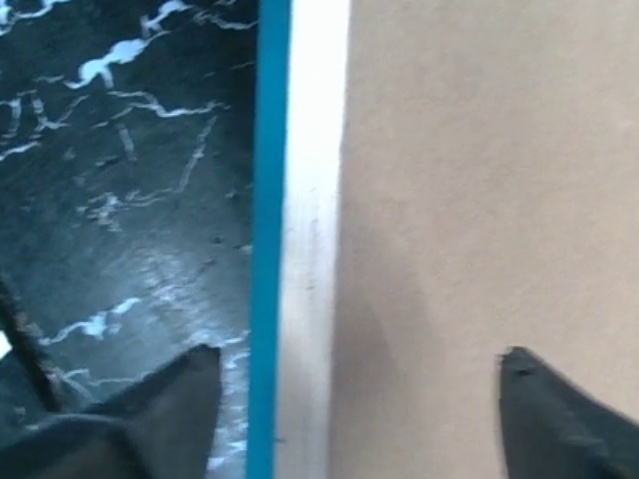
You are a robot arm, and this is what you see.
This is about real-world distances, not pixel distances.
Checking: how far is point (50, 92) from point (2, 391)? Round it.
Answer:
Looks like 5 in.
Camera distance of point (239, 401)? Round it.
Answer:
I'd say 12 in.
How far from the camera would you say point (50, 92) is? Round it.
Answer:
12 in, roughly.
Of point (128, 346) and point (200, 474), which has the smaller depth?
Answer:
Point (200, 474) is nearer.
